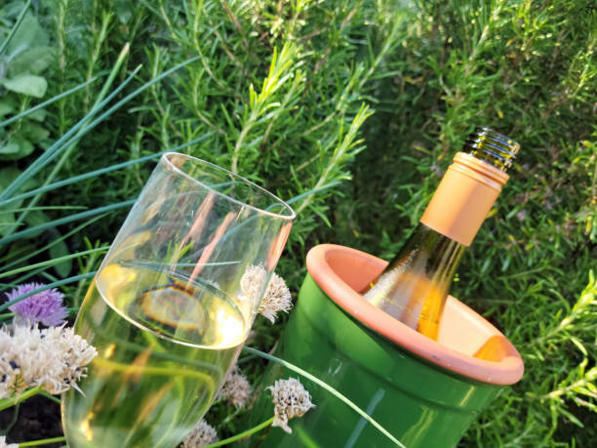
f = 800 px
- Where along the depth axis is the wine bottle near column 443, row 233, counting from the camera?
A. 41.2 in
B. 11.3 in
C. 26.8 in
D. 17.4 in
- D.
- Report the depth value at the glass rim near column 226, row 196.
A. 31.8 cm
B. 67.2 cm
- A.
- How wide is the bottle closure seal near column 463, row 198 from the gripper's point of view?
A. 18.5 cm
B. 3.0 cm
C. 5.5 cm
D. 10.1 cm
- B.
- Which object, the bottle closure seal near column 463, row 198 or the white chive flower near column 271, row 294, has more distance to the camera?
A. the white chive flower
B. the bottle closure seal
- B.
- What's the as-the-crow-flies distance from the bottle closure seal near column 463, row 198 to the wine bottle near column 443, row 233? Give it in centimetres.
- 2.5 cm
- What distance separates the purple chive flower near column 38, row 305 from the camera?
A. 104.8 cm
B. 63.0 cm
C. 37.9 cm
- C.
